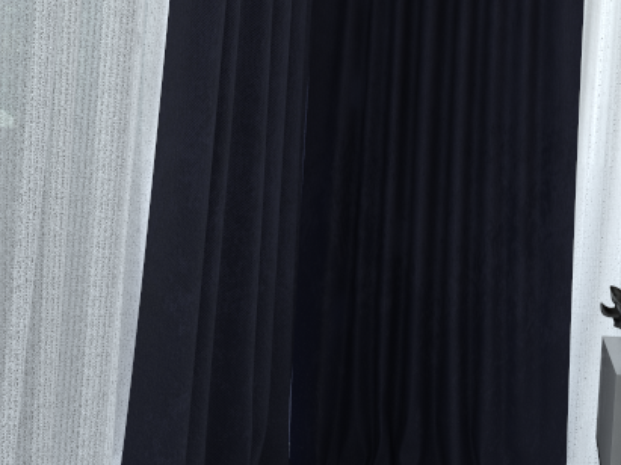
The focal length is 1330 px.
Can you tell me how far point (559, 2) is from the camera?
3205mm

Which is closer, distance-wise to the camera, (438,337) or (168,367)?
(168,367)

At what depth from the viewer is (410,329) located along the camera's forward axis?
3236mm

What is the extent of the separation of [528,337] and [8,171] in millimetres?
1849

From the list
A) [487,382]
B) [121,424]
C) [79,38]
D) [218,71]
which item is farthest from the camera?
[487,382]

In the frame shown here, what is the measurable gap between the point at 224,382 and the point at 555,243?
979 millimetres

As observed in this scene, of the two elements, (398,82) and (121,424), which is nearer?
(121,424)

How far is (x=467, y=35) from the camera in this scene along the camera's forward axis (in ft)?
10.6

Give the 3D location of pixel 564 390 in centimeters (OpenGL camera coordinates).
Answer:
(62, -39, -322)

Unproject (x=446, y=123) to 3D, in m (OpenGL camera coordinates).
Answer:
(0.34, 0.27, -3.32)

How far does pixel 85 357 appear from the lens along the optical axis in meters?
1.93

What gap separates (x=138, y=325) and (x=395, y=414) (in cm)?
129

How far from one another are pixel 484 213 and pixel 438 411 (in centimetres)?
50

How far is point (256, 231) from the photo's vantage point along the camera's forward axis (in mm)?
2668

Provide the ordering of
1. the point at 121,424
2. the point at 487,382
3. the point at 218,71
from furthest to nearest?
the point at 487,382
the point at 218,71
the point at 121,424

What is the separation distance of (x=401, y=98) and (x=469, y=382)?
72 centimetres

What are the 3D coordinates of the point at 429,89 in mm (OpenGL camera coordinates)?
(291, 348, -3236)

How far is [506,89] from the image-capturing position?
10.7 ft

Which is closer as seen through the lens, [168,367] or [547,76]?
[168,367]

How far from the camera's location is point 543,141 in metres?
3.25

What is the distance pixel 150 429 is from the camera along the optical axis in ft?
7.41

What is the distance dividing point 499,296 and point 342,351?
424 mm

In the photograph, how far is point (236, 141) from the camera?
8.66 ft
